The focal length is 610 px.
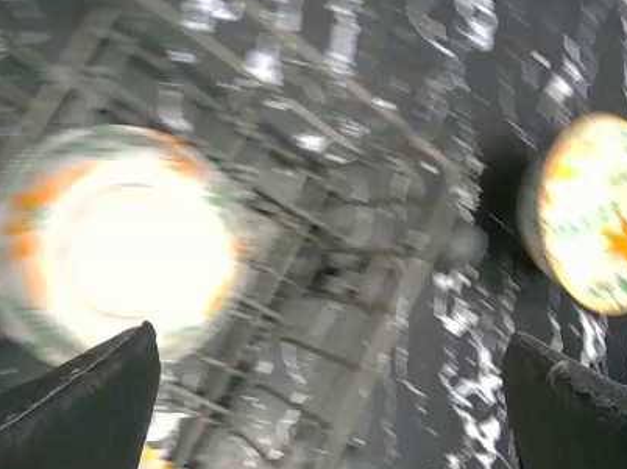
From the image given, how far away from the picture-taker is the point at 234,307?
33.3cm

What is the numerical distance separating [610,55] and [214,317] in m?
0.37

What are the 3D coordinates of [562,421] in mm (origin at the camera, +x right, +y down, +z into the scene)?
(44, 33, 105)

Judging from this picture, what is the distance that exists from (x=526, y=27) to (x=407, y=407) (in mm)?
273

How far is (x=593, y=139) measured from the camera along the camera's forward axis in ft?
1.30

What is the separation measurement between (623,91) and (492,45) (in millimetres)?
133

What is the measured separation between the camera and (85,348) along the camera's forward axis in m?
0.25

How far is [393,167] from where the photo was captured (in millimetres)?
378

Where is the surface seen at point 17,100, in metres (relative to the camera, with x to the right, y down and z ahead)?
(-0.137, -0.062, 0.291)

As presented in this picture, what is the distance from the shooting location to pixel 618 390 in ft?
0.33

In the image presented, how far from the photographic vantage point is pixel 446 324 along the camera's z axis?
15.56 inches

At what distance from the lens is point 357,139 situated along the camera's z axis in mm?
368

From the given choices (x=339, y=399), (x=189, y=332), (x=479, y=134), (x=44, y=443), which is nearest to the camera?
(x=44, y=443)

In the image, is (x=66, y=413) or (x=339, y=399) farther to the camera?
(x=339, y=399)

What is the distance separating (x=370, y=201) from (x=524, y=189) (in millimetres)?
108

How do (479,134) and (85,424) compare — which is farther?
(479,134)

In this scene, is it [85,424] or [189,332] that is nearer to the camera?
[85,424]

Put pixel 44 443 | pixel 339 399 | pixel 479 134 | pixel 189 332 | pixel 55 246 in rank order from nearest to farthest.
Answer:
pixel 44 443
pixel 55 246
pixel 189 332
pixel 339 399
pixel 479 134

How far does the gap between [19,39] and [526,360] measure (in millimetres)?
272

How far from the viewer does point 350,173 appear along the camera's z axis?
0.37 meters

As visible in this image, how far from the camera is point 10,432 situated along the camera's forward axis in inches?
3.30

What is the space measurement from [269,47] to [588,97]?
254mm

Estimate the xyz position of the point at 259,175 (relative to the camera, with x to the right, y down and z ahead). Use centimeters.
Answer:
(-2.9, -3.2, 34.0)
